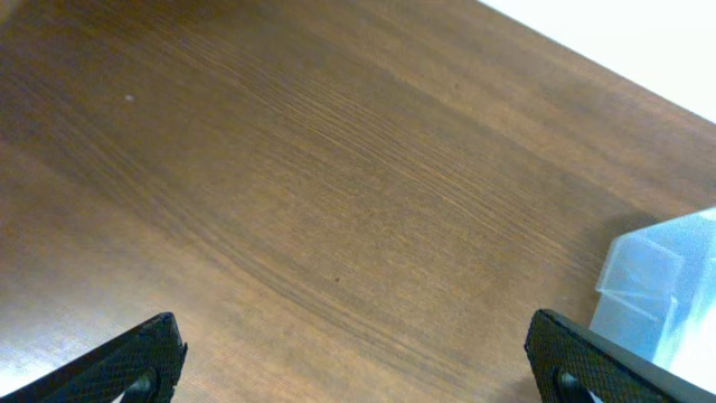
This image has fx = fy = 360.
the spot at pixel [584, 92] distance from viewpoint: 43 cm
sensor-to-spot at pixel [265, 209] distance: 37 cm
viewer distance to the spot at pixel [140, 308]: 35 cm
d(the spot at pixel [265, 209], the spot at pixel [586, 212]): 35 cm
